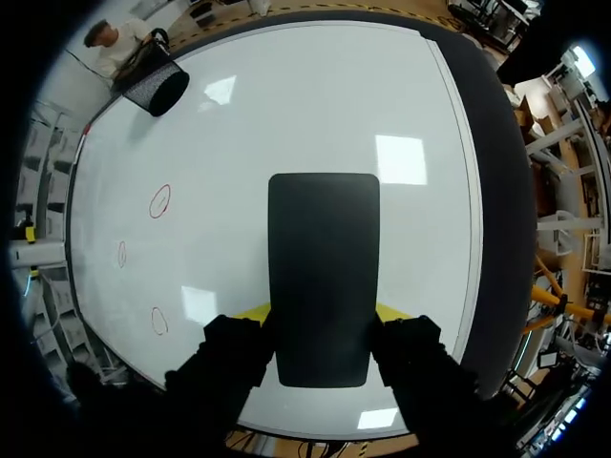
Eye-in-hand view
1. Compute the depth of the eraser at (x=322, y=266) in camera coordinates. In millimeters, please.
87
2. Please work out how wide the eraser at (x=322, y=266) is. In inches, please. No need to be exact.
2
